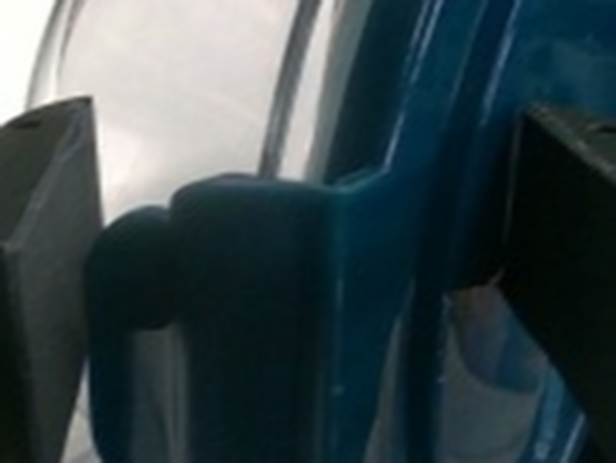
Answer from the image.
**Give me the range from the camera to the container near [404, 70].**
9.1 centimeters.

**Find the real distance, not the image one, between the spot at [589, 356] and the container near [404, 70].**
3.6 centimeters.

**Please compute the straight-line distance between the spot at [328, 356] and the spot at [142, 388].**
2.9 centimeters.

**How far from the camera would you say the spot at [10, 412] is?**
7.9 centimeters.

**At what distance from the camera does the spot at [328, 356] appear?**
8.9 centimeters.

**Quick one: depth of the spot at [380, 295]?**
9.3 centimeters.

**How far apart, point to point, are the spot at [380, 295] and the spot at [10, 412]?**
3.9 centimeters.

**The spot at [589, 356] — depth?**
9.5 centimeters.

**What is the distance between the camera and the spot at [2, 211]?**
8.1 centimeters.

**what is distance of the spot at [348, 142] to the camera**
9.2 centimeters.

